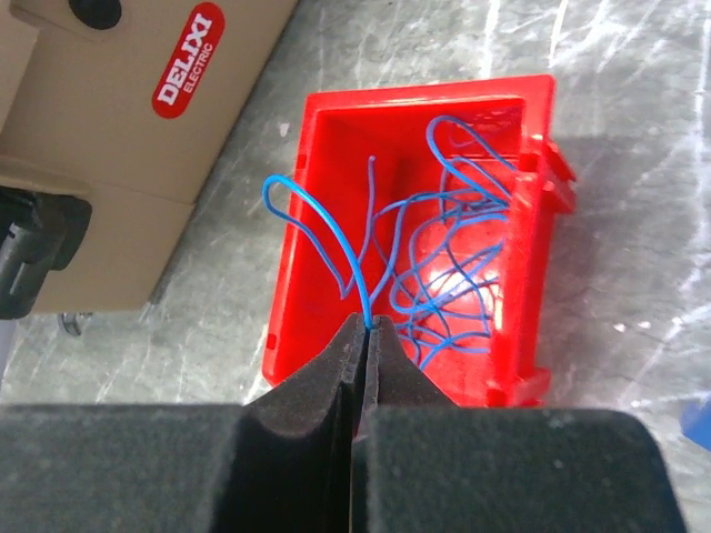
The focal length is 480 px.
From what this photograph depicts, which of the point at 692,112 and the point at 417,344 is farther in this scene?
the point at 417,344

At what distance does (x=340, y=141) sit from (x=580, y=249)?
0.133 meters

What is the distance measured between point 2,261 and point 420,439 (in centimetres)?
26.4

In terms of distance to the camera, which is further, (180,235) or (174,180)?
(180,235)

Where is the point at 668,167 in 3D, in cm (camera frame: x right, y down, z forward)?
(14.8, -4.7, 21.6)

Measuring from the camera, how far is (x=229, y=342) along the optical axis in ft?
1.198

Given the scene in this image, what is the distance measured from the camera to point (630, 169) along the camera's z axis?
0.225m

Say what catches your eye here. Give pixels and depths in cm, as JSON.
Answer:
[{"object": "red bin", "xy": [287, 289], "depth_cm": 23.5}]

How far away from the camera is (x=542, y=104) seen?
175 millimetres

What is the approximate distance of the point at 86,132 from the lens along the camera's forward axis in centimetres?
29.1

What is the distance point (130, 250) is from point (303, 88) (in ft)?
0.569

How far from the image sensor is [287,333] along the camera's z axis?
23.6cm

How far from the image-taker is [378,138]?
25.4 centimetres

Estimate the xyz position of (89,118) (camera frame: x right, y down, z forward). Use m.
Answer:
(-0.153, -0.086, 0.287)

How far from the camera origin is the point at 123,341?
17.27 inches

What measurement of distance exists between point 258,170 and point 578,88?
8.92 inches

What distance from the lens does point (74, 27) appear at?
0.255 m

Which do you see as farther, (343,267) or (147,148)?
(147,148)
